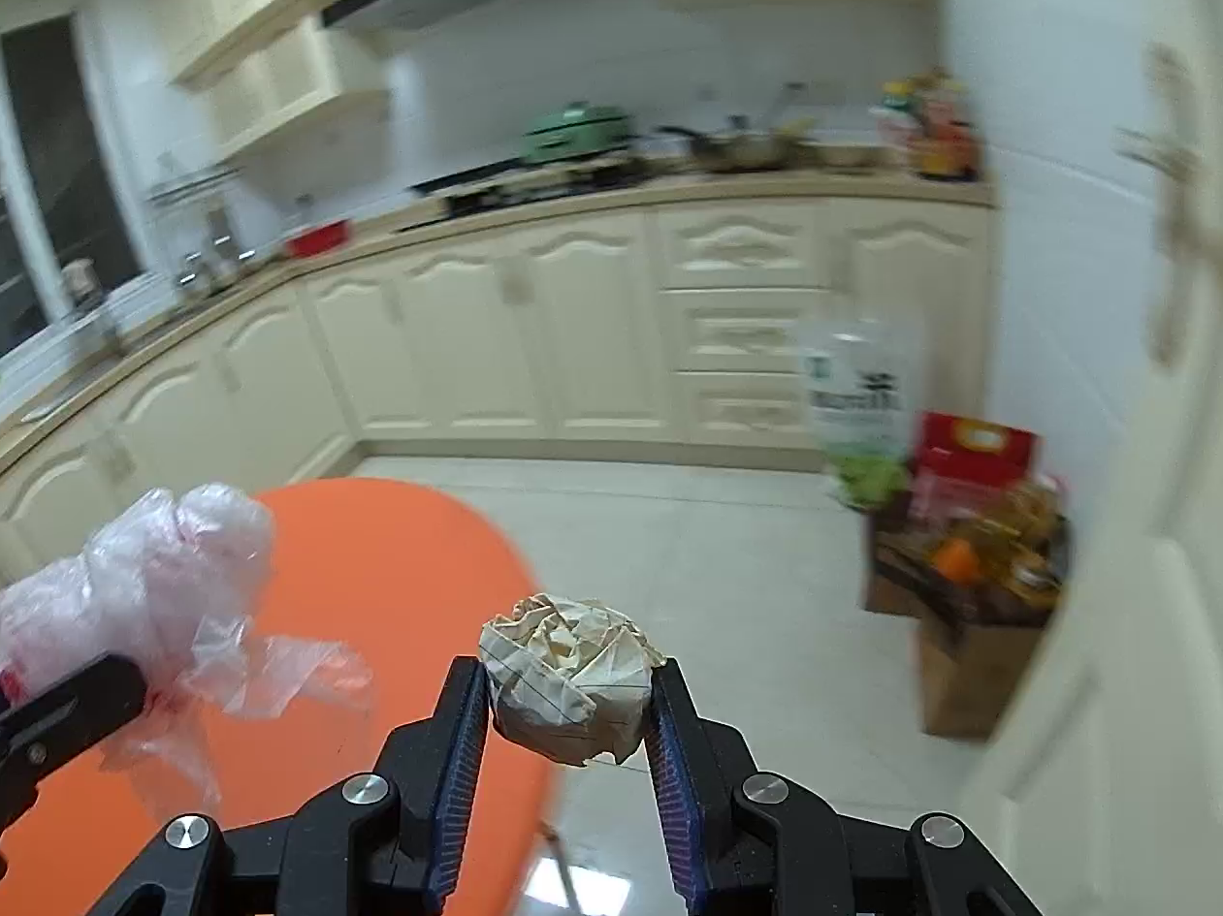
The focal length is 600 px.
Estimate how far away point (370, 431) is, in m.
2.012
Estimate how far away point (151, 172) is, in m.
1.546
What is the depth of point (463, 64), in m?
1.505
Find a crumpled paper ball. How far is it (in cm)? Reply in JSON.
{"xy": [571, 686], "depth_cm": 10.4}
